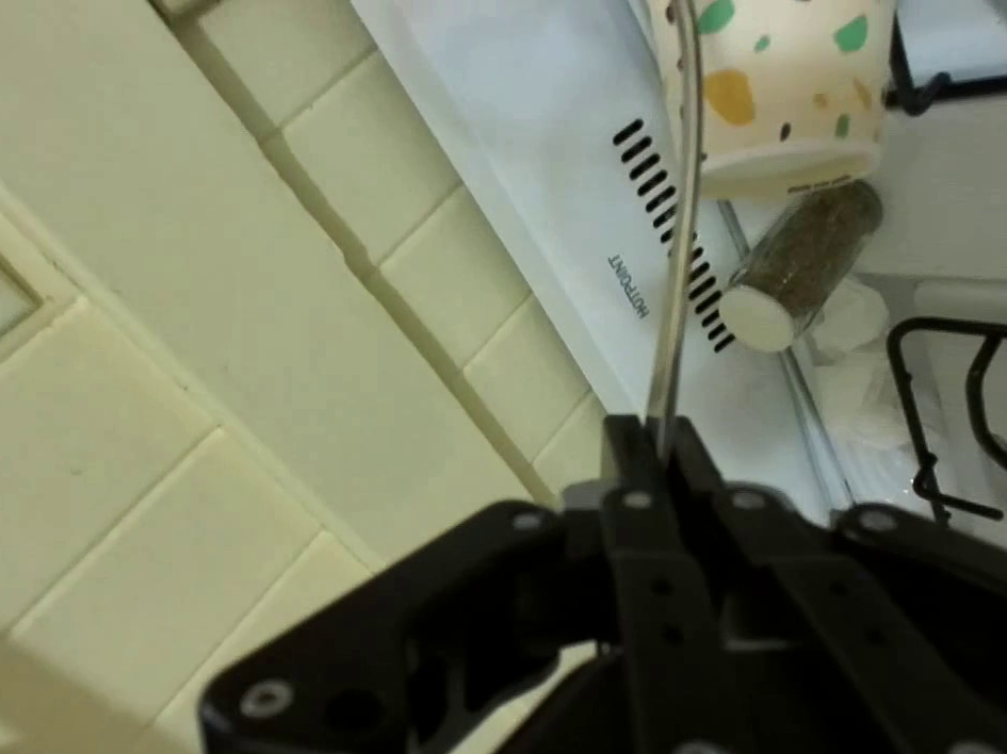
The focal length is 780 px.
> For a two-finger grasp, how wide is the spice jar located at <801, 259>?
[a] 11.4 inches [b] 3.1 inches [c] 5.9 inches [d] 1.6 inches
[d]
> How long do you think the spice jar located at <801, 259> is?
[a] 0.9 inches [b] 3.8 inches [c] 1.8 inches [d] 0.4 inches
[b]
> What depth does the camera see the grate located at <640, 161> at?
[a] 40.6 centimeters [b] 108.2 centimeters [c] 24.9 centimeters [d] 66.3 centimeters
[a]
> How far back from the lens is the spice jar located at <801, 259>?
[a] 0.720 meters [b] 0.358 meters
[b]
